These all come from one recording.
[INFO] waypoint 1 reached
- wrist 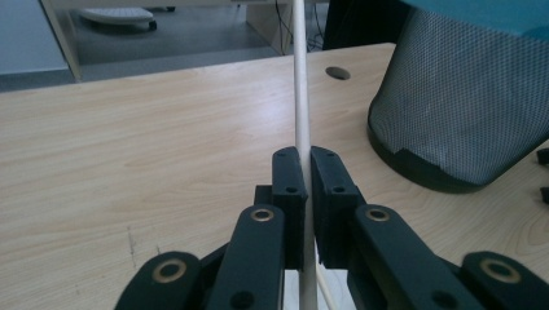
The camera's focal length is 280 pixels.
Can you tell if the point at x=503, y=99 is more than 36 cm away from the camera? no
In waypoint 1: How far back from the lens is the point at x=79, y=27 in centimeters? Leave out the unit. 166
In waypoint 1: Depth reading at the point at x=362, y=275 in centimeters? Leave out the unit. 7
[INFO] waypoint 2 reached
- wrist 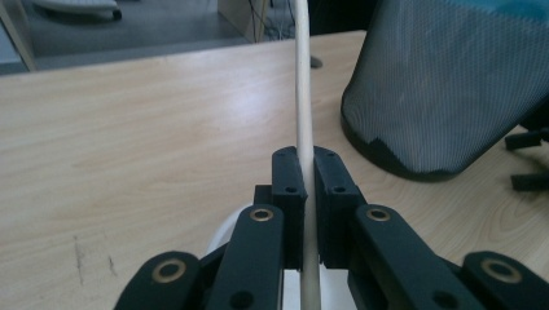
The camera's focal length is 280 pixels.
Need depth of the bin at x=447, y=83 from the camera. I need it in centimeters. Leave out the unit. 27
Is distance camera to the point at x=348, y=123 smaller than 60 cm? yes
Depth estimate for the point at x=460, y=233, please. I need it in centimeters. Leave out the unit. 31
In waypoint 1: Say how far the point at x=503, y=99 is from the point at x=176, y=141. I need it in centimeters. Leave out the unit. 35
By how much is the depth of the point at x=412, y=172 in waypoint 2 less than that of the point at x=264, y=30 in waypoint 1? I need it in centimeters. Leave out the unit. 156
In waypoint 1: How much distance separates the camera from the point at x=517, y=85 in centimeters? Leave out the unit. 25
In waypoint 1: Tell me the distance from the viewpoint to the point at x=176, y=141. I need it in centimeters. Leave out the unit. 35
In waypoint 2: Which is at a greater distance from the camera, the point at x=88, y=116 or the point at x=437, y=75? point at x=88, y=116
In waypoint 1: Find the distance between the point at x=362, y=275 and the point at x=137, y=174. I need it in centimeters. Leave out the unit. 29
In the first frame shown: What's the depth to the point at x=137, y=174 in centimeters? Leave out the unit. 31
